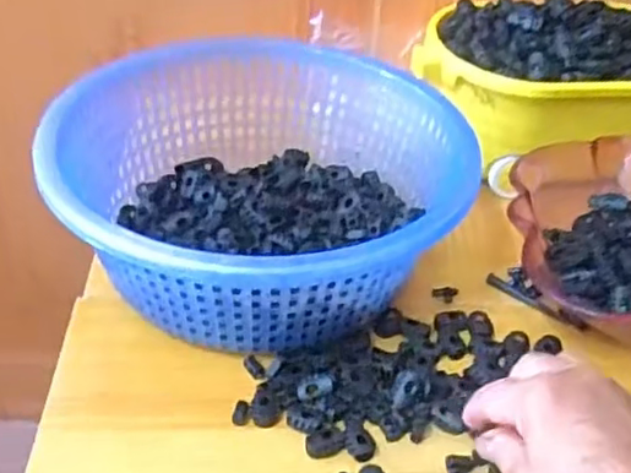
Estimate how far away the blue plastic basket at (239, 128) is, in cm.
53.6
